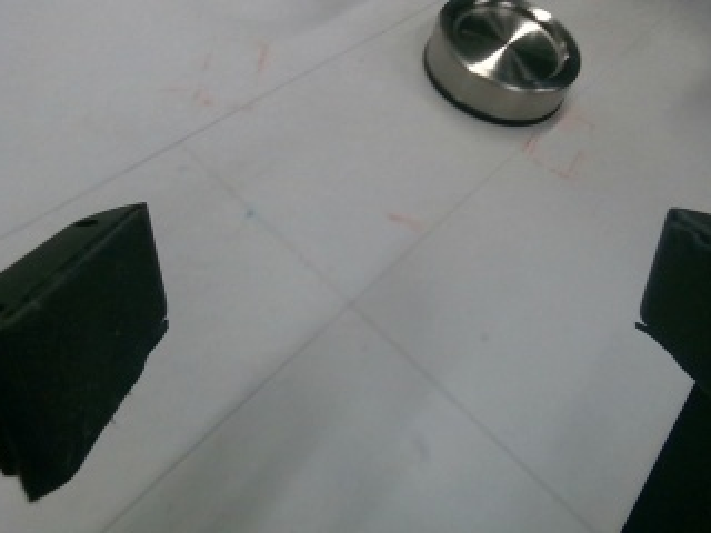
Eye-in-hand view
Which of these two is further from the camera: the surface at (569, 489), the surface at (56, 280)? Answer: surface at (569, 489)
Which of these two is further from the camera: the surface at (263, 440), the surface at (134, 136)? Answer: surface at (134, 136)
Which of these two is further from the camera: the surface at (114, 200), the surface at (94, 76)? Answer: surface at (94, 76)
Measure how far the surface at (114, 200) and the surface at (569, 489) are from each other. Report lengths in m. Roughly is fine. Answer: 0.18
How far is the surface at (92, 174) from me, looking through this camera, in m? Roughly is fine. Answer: 0.17
